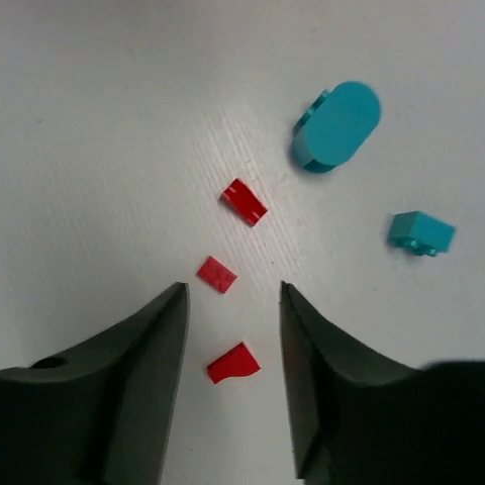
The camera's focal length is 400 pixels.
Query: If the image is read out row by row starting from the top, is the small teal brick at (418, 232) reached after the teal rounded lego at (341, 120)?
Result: Yes
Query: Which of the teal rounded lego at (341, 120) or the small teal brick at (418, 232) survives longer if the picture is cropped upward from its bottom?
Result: The teal rounded lego
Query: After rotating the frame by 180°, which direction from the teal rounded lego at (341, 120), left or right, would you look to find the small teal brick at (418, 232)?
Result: Left
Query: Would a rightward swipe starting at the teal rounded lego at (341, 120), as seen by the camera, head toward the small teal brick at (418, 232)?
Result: Yes
